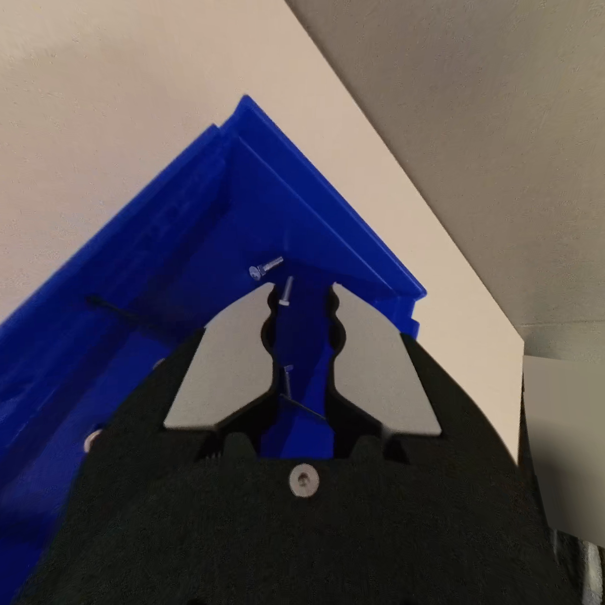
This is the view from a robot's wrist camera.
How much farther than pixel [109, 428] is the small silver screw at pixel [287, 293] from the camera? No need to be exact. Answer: 0.20 m
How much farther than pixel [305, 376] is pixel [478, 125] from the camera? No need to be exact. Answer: 0.08 m
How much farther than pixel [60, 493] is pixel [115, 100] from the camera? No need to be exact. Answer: 0.05 m
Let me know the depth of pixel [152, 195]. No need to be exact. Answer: 0.12 m
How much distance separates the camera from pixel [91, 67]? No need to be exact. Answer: 0.20 m
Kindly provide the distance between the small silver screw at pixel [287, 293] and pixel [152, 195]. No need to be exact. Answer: 0.16 m
